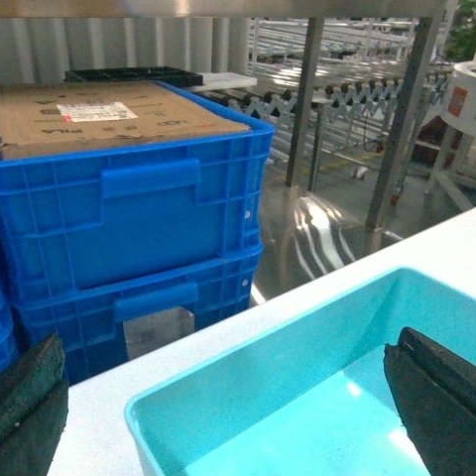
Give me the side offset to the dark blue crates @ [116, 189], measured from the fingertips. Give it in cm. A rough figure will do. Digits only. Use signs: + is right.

-8

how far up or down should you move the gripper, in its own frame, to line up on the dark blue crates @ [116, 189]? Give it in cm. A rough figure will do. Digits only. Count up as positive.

-8

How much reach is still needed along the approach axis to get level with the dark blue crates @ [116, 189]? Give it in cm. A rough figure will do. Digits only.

29

